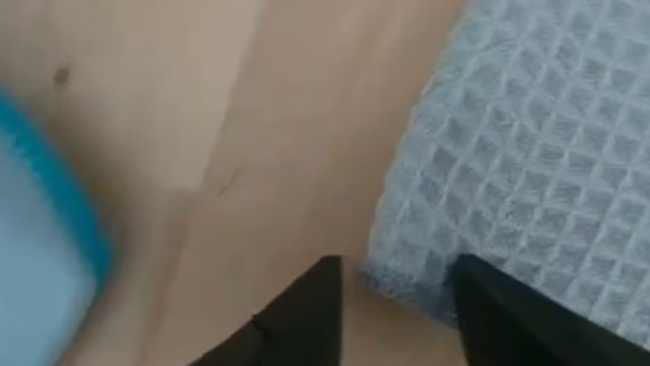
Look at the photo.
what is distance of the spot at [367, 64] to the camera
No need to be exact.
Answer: 0.11 metres
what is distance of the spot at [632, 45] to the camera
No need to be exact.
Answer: 0.10 metres
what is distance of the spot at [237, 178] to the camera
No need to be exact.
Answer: 0.11 metres
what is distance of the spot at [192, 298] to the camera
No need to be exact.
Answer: 0.11 metres
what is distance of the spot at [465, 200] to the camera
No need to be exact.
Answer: 0.10 metres
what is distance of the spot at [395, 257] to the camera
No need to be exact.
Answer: 0.10 metres
